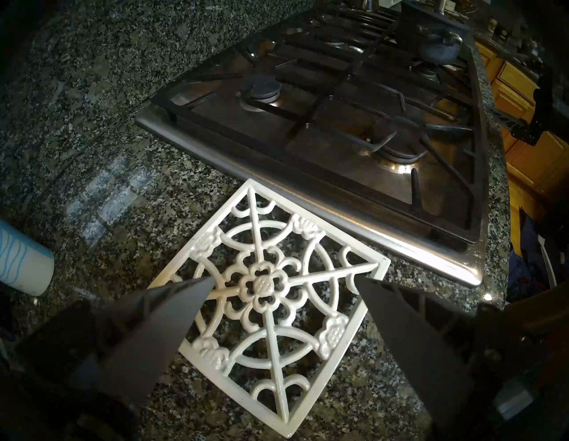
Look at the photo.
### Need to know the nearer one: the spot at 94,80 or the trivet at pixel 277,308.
The trivet at pixel 277,308.

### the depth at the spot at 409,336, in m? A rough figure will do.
0.07 m.

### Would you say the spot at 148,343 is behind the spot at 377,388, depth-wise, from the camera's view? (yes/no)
No.

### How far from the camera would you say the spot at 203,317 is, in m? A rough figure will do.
0.18 m.

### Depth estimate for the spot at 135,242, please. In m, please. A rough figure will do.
0.23 m.

